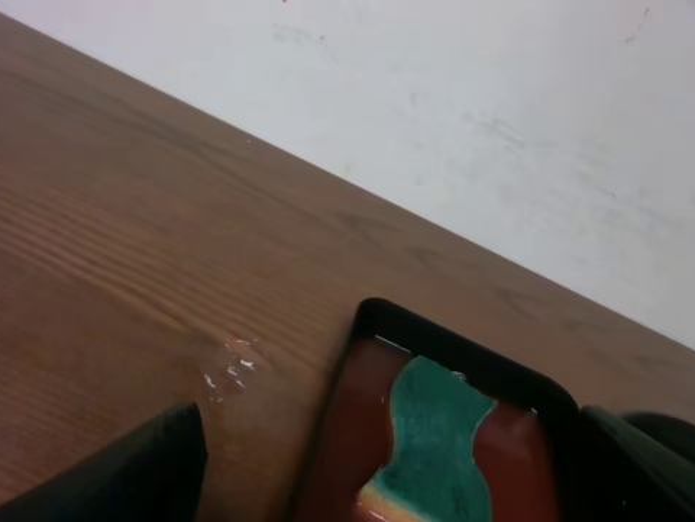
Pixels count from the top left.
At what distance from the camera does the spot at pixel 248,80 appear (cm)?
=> I'd estimate 55.2 cm.
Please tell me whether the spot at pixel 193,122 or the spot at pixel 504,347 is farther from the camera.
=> The spot at pixel 193,122 is the farther one.
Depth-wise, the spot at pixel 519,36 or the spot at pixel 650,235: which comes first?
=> That's the spot at pixel 519,36.
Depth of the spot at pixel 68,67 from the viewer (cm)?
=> The depth is 55.7 cm.
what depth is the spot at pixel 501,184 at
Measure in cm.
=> It's about 56.6 cm away.
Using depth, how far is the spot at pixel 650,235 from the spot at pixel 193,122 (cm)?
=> Approximately 58.5 cm.
